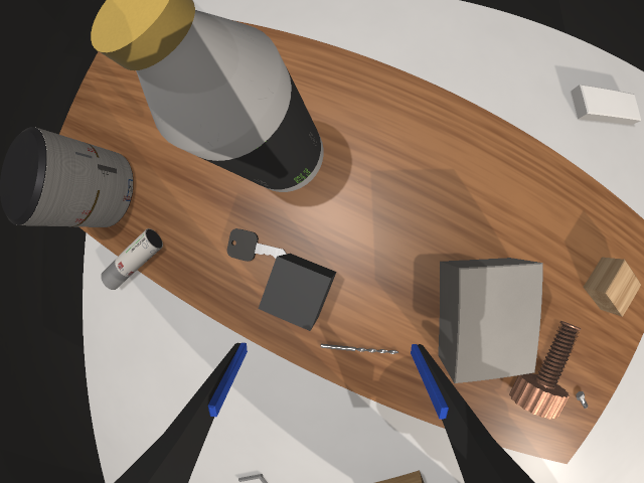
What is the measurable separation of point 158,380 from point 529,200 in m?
0.364

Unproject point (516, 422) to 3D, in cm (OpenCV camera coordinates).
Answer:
(17.2, 16.0, 22.1)

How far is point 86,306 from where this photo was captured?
27.7cm

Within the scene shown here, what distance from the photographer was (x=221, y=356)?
0.836 ft

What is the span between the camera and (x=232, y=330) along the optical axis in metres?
0.252

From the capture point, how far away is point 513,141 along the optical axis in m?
0.219

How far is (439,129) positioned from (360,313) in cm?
15.3

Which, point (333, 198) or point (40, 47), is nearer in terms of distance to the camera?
point (333, 198)

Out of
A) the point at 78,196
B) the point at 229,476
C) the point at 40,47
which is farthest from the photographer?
the point at 40,47

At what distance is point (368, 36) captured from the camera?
23.4 cm

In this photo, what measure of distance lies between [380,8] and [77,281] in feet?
5.144

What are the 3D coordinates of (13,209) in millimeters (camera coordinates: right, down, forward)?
(-225, -23, 160)

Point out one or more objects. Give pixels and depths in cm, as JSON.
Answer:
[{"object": "block", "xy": [612, 285], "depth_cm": 17.8}, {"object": "box", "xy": [489, 317], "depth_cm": 17.5}, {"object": "key", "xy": [249, 246], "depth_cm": 24.6}, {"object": "battery", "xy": [132, 259], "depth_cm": 24.3}, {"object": "bottle", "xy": [214, 89], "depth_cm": 9.5}, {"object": "cube", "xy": [297, 290], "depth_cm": 20.6}]

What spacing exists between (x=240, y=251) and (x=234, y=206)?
36mm

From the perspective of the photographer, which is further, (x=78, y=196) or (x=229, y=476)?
(x=229, y=476)

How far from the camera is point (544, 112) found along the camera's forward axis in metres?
0.214

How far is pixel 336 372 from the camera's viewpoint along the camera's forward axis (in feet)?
0.792

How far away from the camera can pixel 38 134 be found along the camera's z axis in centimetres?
15.9
